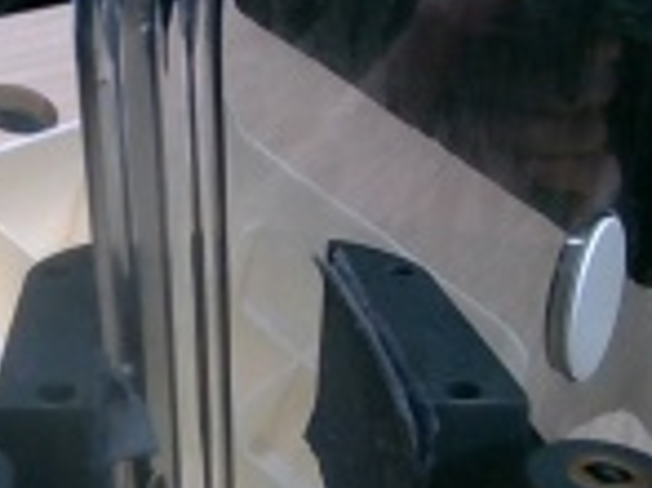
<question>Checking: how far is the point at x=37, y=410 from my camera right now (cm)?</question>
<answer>Roughly 7.2 cm from the viewpoint.</answer>
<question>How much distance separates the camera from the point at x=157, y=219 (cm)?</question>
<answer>Looks like 8.0 cm.</answer>
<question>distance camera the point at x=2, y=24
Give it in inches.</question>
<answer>The depth is 22.8 in.</answer>
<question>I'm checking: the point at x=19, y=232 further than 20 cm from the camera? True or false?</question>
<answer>True</answer>
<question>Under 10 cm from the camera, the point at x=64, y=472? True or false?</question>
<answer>True</answer>
